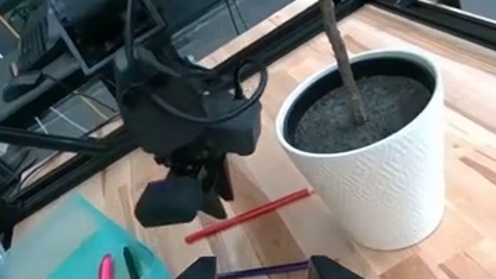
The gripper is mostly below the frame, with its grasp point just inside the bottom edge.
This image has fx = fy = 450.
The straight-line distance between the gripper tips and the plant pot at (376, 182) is 25.2 centimeters.
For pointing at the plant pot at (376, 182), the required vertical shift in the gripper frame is down.
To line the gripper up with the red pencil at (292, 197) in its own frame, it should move 6.7 centimeters right and 12.8 centimeters down.
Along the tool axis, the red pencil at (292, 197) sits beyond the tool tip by 39.4 centimeters.
